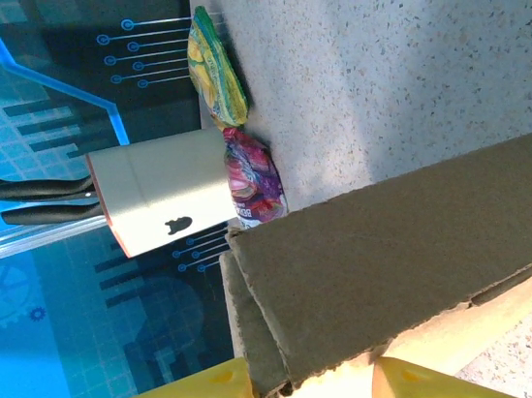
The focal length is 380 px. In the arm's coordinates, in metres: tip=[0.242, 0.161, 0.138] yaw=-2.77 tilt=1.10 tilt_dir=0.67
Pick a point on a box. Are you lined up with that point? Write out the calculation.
Box: at (419, 265)
Where the gripper would land if lowered vertically: (317, 377)
Offset right in the image ≈ -0.004 m
Offset up in the image ≈ 0.020 m
Image right, in the arm's axes = (cos(yaw), sin(yaw)) = (cos(-2.77), sin(-2.77)) = (-0.932, -0.363)
Image up, in the arm's axes = (-sin(yaw), cos(yaw)) = (0.363, -0.932)
Move = offset right × image right + offset up × image up = -0.004 × (-0.932, -0.363) + 0.020 × (0.363, -0.932) = (0.011, -0.017) m
Goal = tip + move = (0.242, 0.161) + (0.011, -0.017) = (0.253, 0.144) m
Length of the move = √(0.011² + (-0.017)²) = 0.02025 m
Lined up (within 0.02 m)? 0.02025 ≥ 0.02, so no
